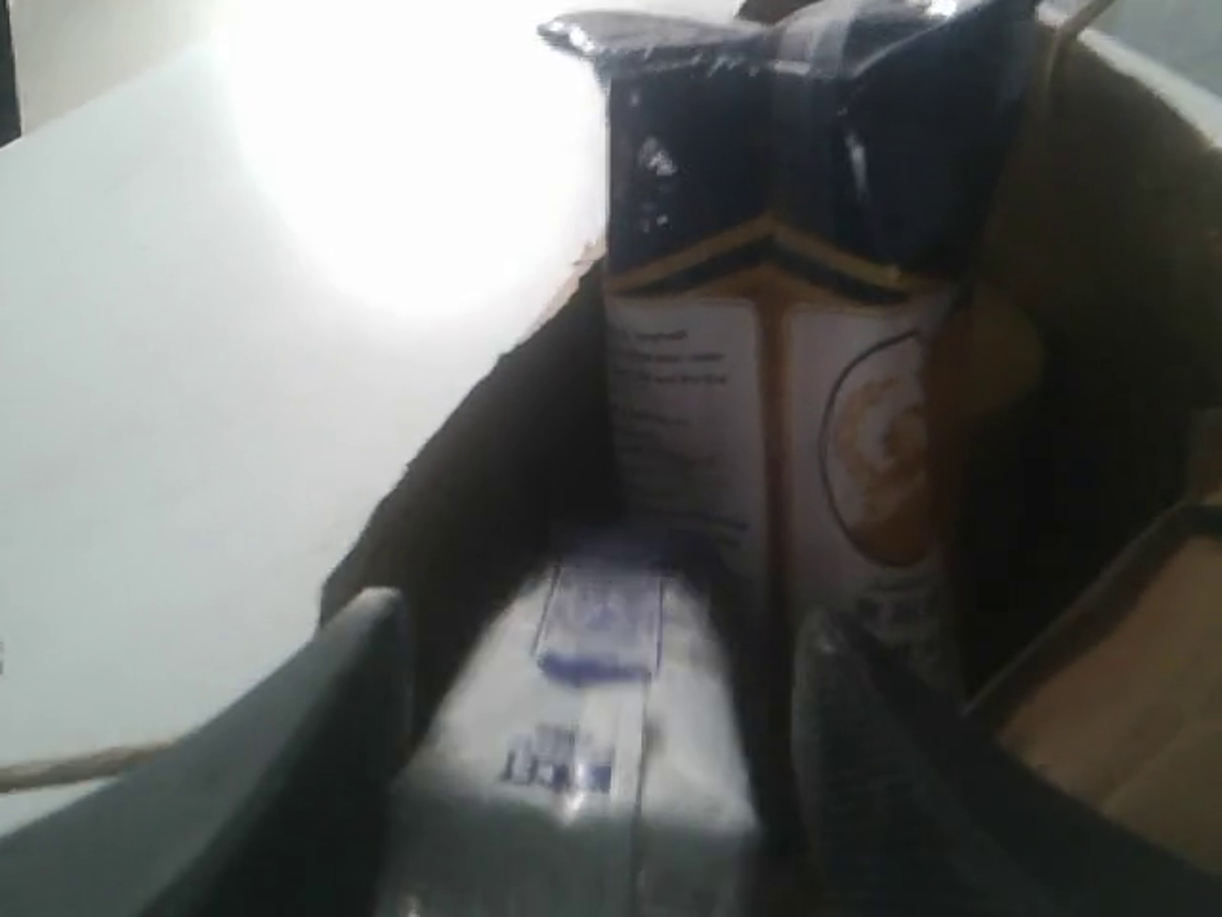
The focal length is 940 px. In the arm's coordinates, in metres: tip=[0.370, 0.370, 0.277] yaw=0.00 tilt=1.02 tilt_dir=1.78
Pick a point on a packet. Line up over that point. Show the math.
Packet: pixel (783, 287)
Spot straight below the gripper: below the image
Error right in the image ≈ 0.028 m
Error up in the image ≈ 0.070 m
Image right, in the arm's axes = (cos(yaw), sin(yaw)) = (cos(0.00), sin(0.00)) = (1.000, 0.000)
Image up, in the arm's axes = (-sin(yaw), cos(yaw)) = (0.000, 1.000)
Move = error right × image right + error up × image up = 0.028 × (1.000, 0.000) + 0.070 × (0.000, 1.000) = (0.028, 0.070) m
Goal = tip + move = (0.370, 0.370) + (0.028, 0.070) = (0.398, 0.440) m
Length of the move = √(0.028² + 0.070²) = 0.075 m
Lined up already (within 0.02 m)? 0.075 ≥ 0.02, so no
